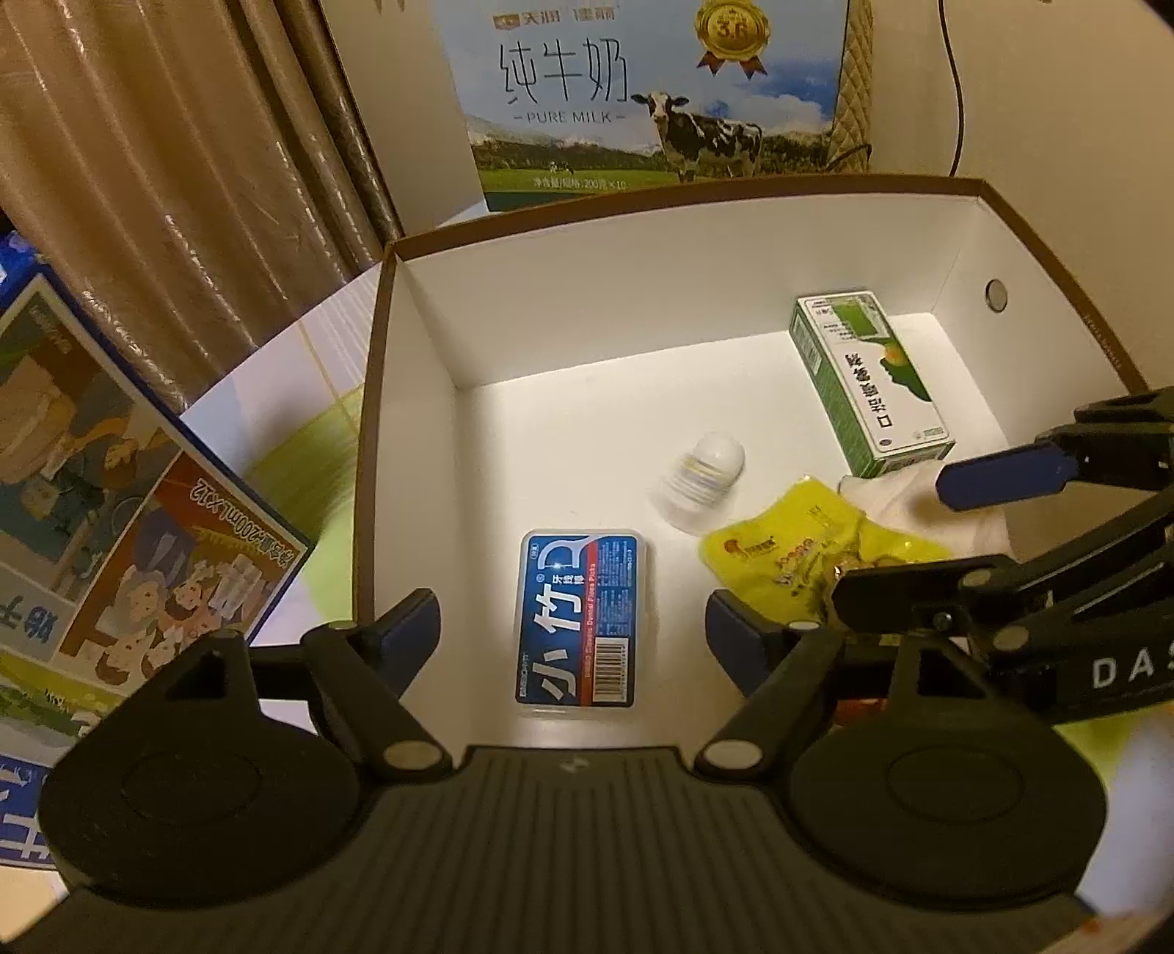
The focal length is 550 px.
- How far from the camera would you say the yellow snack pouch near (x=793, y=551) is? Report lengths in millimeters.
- It's 238 millimeters away.
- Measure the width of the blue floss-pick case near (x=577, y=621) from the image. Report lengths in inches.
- Looks like 2.0 inches.
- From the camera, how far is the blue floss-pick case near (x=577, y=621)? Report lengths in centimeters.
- Around 22.2 centimeters.
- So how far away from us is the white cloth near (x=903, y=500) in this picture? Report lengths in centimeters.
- Roughly 22.7 centimeters from the viewpoint.
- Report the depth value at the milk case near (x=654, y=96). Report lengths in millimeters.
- Close to 311 millimeters.
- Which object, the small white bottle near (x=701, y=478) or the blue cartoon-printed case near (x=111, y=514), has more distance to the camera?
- I think the small white bottle.
